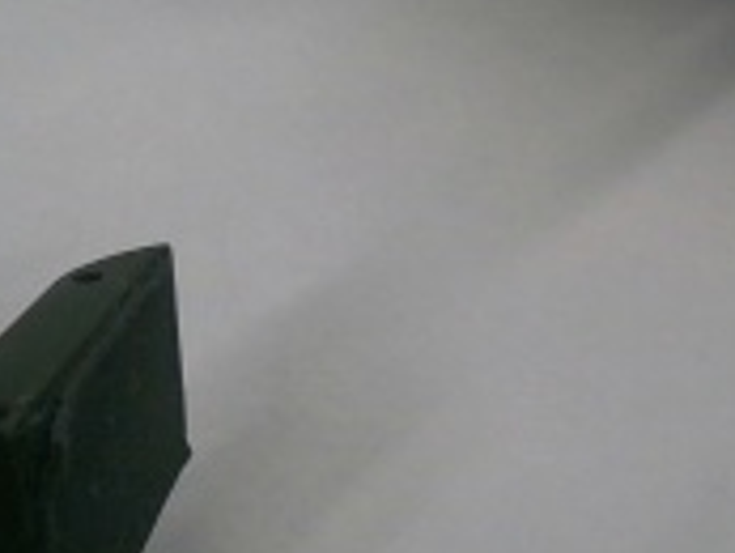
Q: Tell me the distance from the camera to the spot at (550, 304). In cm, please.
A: 18.6
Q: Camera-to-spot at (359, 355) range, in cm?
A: 16.3
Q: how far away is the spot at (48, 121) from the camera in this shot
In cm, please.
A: 16.3
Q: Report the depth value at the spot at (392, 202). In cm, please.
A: 18.4
